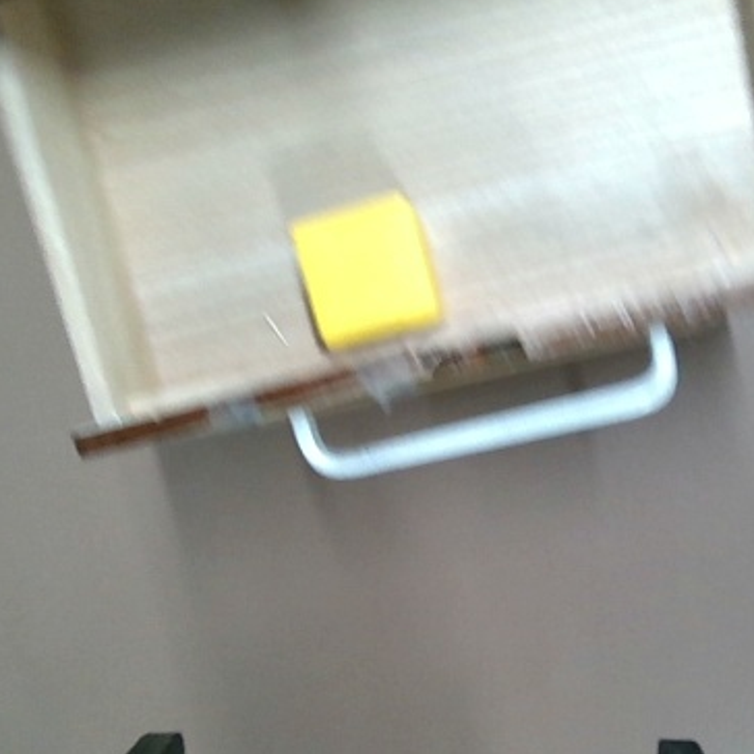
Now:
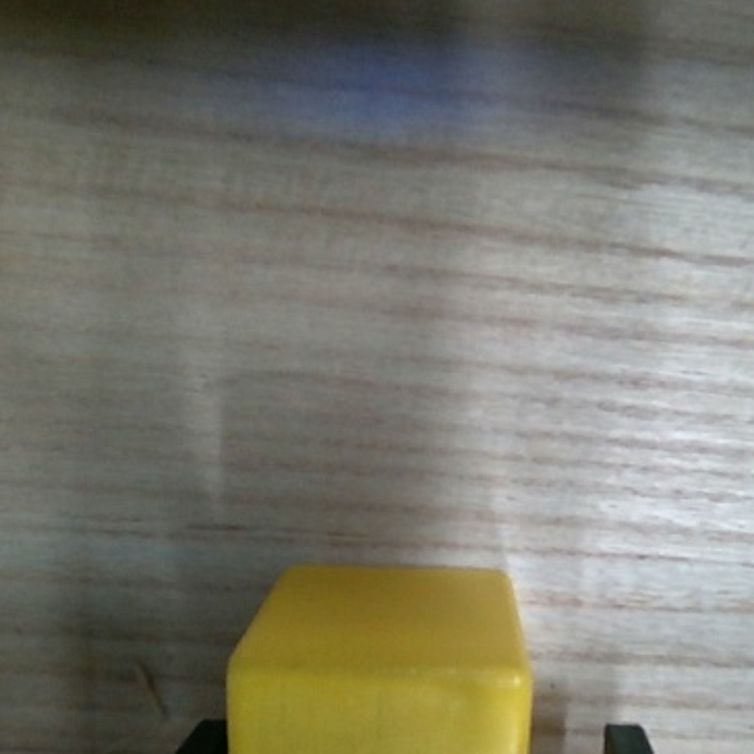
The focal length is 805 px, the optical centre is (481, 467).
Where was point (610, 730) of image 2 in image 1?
on the gripper
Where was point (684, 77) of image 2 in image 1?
out of view
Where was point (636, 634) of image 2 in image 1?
[491, 233]
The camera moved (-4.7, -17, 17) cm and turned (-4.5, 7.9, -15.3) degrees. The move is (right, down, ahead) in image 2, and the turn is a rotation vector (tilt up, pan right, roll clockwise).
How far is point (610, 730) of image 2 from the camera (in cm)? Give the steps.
Same point in image 1: it moves with the camera, so can't triangulate
Depth ≈ 14.7 cm
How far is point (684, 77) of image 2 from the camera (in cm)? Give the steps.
Same point in image 1: out of view, so can't triangulate
Depth ≈ 15.4 cm
